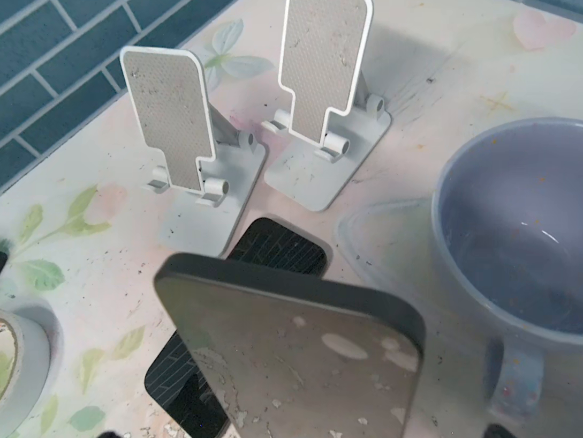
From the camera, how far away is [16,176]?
44.3 cm

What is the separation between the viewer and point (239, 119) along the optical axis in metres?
0.374

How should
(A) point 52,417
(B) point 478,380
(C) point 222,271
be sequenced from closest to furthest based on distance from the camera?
1. (C) point 222,271
2. (B) point 478,380
3. (A) point 52,417

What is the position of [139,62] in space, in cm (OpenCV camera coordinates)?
(-9.9, -9.5, 24.4)

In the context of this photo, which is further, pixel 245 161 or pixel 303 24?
pixel 245 161

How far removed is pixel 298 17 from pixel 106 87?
1.040 ft

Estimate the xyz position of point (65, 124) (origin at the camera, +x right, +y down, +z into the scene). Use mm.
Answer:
(-276, -107, 450)

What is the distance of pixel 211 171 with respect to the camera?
34.1 cm

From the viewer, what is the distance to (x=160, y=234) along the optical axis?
32.3cm

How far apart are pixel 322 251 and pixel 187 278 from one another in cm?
19.2

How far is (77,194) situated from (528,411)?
403 millimetres

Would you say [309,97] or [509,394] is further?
[309,97]

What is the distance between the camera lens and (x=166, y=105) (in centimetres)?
25.2

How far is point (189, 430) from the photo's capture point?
234 mm

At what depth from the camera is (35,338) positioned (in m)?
0.282

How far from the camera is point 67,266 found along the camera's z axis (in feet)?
1.083

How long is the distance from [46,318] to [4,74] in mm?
250

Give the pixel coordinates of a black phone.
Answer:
(295,371)
